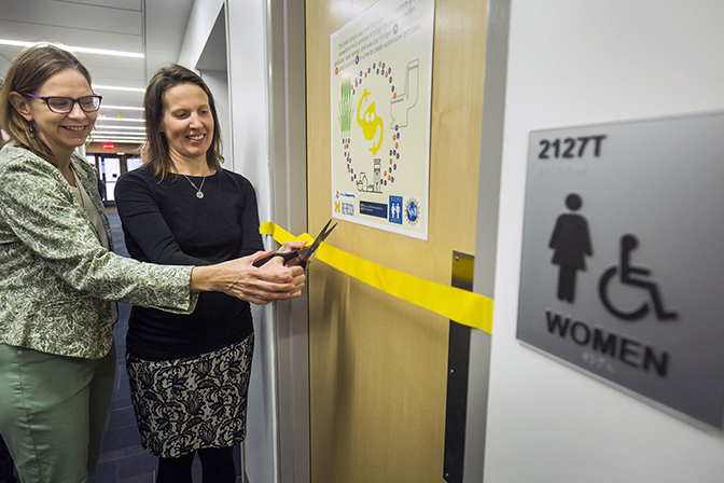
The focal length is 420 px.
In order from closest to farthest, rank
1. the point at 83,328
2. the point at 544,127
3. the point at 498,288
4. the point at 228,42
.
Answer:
the point at 544,127 → the point at 498,288 → the point at 83,328 → the point at 228,42

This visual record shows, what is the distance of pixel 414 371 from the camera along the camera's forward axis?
850 mm

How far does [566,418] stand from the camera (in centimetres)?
45

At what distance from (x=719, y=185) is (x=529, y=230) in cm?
18

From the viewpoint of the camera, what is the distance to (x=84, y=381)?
3.67ft

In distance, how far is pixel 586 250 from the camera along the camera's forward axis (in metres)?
0.42

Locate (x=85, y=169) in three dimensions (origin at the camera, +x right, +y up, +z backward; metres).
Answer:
(-0.83, 0.22, -1.25)

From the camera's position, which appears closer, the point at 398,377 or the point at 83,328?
the point at 398,377

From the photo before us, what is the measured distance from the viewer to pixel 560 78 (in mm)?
431

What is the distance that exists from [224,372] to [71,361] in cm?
41

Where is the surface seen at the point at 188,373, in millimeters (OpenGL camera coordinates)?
(-520, -395, -1246)

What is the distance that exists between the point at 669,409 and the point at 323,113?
3.32 feet

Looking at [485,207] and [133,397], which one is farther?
[133,397]

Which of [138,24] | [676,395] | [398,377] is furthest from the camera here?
[138,24]

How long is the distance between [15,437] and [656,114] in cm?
145

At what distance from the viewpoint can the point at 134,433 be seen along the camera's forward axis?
2219mm

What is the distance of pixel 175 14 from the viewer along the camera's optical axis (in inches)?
130

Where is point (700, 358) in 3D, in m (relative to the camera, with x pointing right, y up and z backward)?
(0.27, -0.09, -0.34)

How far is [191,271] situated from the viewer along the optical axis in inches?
39.6

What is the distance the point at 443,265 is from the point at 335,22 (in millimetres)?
715

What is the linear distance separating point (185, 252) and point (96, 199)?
306 mm

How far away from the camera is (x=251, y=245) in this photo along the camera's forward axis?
4.39 ft

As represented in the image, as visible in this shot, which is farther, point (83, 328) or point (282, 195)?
point (282, 195)
